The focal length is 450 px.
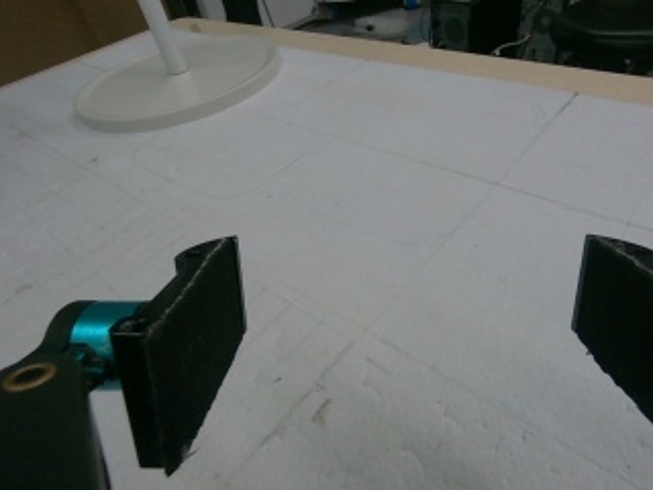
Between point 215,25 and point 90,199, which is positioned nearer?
point 90,199

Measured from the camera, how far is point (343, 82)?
40.2 cm

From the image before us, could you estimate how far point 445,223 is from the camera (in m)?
0.237

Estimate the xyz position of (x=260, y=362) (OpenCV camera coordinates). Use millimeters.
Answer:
(-28, 51, 195)

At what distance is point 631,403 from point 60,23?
1.643 metres

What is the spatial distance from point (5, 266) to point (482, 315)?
282 millimetres

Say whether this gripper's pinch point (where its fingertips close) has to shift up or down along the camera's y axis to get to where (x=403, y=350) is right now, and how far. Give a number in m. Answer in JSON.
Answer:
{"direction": "down", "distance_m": 0.038}

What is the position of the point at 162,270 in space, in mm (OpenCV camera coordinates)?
(-91, 14, 254)

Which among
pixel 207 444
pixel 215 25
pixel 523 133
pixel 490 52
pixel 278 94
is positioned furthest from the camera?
pixel 490 52

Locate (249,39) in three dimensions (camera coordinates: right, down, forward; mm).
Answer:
(-86, -234, 512)

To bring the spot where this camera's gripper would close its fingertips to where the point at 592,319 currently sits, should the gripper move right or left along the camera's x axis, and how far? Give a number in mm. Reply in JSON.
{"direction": "right", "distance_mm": 40}

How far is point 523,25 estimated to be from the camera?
1462 millimetres

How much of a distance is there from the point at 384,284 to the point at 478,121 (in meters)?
0.165

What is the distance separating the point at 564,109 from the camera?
0.982 feet

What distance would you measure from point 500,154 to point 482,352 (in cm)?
14.9

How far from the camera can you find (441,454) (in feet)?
0.494

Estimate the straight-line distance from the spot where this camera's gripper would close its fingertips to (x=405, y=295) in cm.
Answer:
9.8

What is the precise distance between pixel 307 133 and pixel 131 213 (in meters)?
0.136

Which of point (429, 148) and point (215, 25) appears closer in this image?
point (429, 148)

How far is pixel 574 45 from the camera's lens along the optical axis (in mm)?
925

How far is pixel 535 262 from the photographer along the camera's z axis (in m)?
0.204

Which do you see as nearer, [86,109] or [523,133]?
[523,133]

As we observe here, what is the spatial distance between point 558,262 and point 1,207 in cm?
37.9

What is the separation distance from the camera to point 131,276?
0.256 meters

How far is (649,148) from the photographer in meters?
0.250

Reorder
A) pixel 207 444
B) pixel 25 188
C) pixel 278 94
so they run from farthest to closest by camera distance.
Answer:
pixel 278 94 → pixel 25 188 → pixel 207 444

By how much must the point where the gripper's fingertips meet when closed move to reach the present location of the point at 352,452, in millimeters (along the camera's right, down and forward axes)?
(-9, 68, 47)
